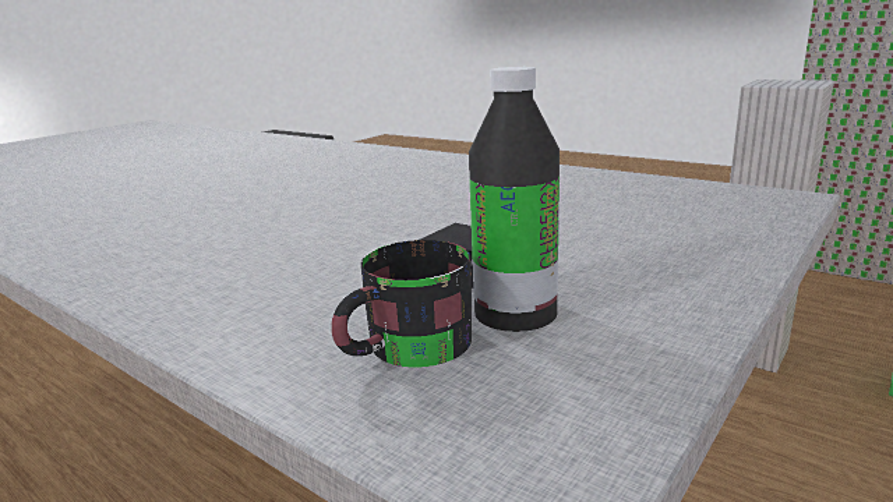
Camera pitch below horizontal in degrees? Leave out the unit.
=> 21
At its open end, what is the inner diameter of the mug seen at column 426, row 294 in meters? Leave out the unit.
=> 0.07
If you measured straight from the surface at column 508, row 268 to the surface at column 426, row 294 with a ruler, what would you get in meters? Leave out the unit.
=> 0.07
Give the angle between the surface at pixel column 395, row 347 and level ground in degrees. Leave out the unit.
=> 88
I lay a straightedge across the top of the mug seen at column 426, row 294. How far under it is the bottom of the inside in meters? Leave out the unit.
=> 0.06
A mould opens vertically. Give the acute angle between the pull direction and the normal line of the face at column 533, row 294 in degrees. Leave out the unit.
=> 90
